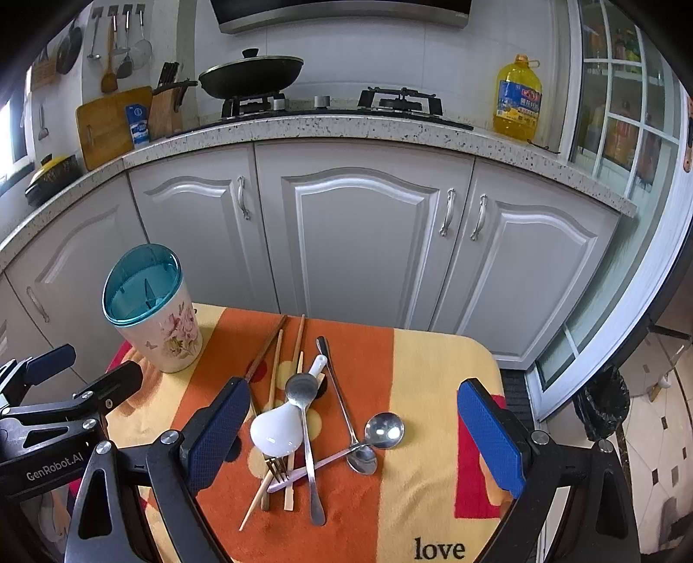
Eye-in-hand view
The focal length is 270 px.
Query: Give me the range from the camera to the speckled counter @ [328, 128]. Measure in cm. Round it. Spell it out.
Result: forty centimetres
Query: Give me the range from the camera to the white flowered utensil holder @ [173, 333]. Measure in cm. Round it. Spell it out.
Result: twenty-seven centimetres
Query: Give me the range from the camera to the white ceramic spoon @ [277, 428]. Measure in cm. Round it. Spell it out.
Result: twenty-four centimetres
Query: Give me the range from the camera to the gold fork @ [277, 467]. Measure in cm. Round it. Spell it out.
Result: twenty-three centimetres
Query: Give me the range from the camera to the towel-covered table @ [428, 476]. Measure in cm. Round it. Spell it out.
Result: twenty-three centimetres
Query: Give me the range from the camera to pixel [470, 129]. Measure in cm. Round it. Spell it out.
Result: forty-one centimetres
